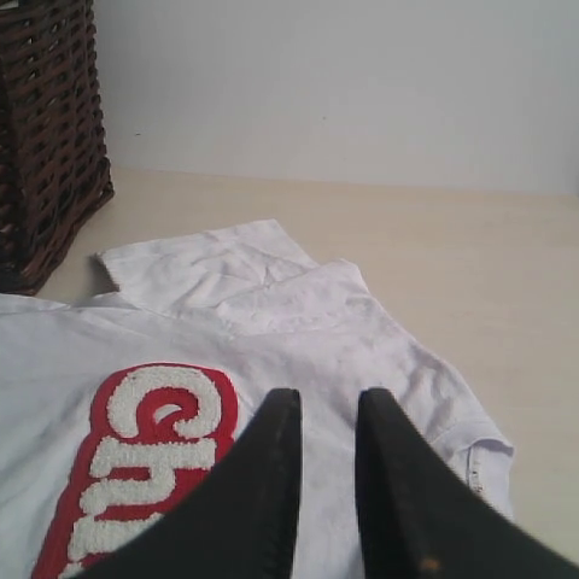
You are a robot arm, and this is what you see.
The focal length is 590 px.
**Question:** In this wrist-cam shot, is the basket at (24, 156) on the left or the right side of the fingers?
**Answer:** Left

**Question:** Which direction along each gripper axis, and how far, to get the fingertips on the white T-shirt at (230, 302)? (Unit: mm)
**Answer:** Left: 68 mm; down: 108 mm; forward: 304 mm

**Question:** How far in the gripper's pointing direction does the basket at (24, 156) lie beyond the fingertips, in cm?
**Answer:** 29.6 cm

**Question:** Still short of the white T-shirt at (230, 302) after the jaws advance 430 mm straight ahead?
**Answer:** No

